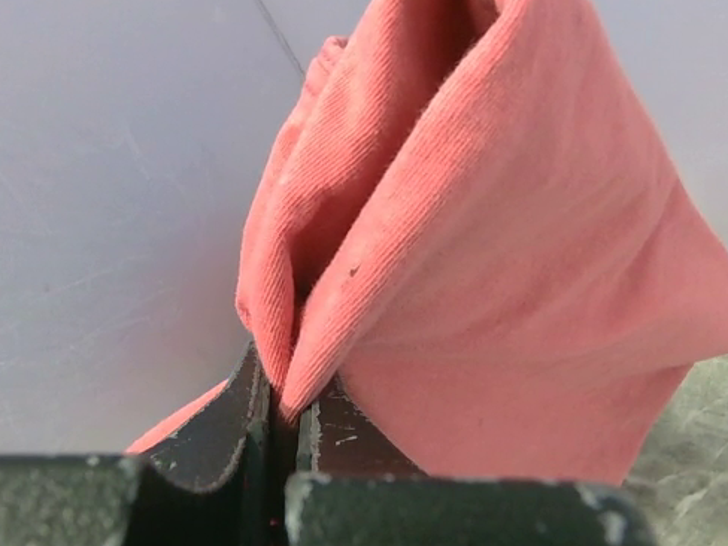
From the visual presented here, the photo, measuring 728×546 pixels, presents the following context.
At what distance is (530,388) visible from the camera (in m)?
0.17

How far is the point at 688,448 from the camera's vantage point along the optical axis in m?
0.37

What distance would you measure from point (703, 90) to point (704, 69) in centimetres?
1.4

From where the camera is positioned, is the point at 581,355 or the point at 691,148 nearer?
the point at 581,355

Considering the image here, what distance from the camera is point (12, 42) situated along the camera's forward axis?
331 mm

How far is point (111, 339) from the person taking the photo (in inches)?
17.35

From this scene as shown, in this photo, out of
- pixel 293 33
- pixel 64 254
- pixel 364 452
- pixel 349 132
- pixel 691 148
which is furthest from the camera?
pixel 293 33

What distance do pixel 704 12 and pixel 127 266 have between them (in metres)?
0.39

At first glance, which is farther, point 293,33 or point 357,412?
point 293,33

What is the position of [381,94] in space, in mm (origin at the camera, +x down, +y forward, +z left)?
(-31, 102, -3)

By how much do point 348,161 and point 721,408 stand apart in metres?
0.37

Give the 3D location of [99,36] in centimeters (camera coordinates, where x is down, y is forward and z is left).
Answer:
(-15.4, 37.0, 17.2)

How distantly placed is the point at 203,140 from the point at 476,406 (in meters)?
0.37

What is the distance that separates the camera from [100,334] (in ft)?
1.42

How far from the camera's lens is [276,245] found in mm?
103

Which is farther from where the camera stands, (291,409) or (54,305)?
(54,305)

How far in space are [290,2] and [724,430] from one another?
41.7cm

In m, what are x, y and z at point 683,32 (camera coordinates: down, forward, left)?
(-0.115, 0.292, -0.153)

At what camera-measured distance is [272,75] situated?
1.620ft

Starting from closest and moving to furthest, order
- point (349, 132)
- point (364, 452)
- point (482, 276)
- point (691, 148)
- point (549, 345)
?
point (364, 452) < point (349, 132) < point (482, 276) < point (549, 345) < point (691, 148)

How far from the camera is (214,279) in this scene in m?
0.51

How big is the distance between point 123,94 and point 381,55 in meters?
0.35

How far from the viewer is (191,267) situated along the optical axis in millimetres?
483
